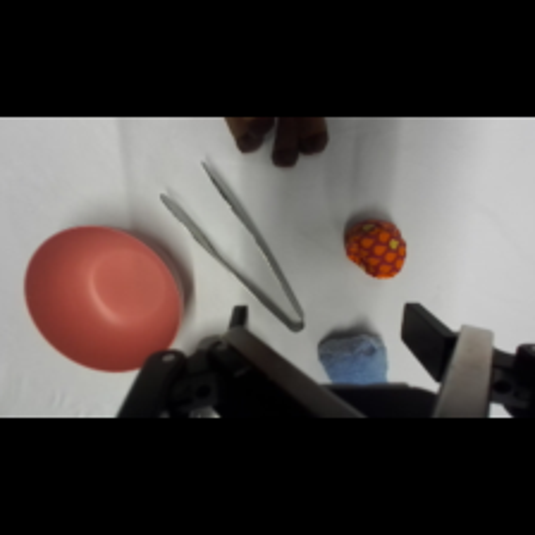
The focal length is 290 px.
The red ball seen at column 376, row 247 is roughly 2.3 inches across.
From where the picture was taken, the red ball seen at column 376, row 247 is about 11.7 inches away.
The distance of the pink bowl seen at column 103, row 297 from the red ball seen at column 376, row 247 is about 13.4 inches.
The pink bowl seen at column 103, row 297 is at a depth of 14.8 inches.
